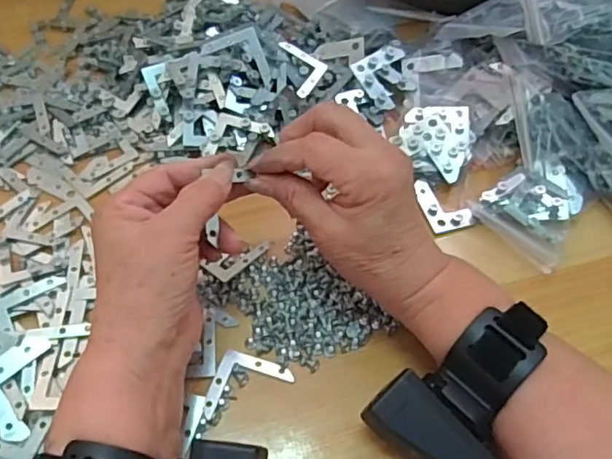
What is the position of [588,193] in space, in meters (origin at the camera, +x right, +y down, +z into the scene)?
(0.199, -0.025, 0.411)

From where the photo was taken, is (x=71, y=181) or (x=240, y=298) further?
(x=71, y=181)

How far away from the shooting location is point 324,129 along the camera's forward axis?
306mm

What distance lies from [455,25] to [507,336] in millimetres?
269

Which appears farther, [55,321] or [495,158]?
[495,158]

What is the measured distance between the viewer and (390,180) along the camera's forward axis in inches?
11.34

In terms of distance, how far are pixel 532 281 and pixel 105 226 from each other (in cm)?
26.9

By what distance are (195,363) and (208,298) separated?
0.042 meters

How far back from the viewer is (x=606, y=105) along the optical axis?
0.413 meters

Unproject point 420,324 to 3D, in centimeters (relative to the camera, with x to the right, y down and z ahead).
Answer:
(6.0, 5.0, 30.6)

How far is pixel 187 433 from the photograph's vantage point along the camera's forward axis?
0.313 meters

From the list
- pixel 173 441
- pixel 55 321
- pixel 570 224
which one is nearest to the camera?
pixel 173 441

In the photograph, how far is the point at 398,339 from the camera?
34.9 cm

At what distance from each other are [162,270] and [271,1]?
1.116 feet

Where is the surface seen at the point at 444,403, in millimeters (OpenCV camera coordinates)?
(69, 87, 291)

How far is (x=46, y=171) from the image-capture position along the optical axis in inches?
16.22

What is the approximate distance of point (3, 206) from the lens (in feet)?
1.288

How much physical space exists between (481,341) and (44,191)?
302 mm

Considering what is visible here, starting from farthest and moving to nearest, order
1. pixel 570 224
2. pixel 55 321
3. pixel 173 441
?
pixel 570 224 > pixel 55 321 > pixel 173 441

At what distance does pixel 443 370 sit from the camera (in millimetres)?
305

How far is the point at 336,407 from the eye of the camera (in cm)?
33.0

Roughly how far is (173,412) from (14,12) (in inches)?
16.59

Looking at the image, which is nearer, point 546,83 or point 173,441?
point 173,441
